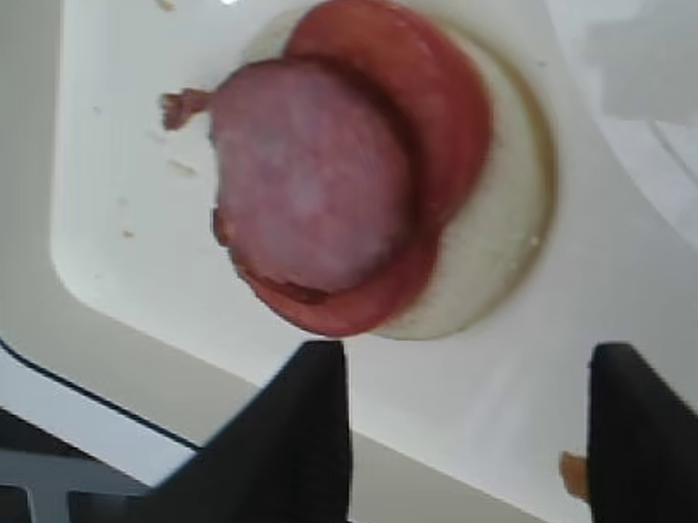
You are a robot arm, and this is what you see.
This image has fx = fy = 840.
(1) fingertips—the meat patty at 315,174 distance?
[a] 6.0 in [b] 3.3 in
Solution: b
